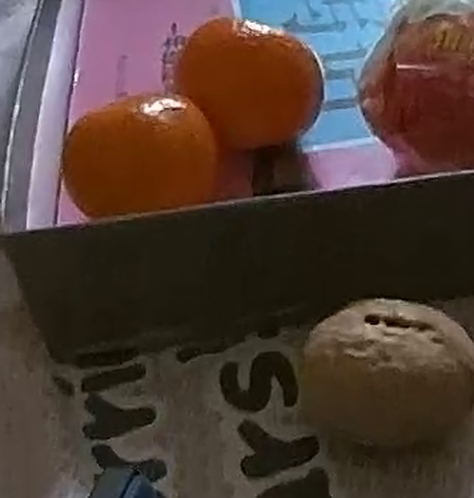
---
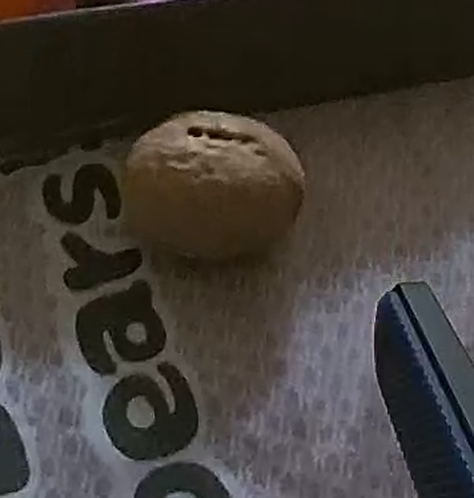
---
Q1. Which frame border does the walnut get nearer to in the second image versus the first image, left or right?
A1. Left

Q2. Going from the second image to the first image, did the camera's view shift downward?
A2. No

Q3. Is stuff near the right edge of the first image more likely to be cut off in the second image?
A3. No

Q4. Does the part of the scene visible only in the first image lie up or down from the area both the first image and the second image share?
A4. Up

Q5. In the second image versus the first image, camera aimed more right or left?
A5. Right

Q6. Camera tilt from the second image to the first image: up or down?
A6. Up

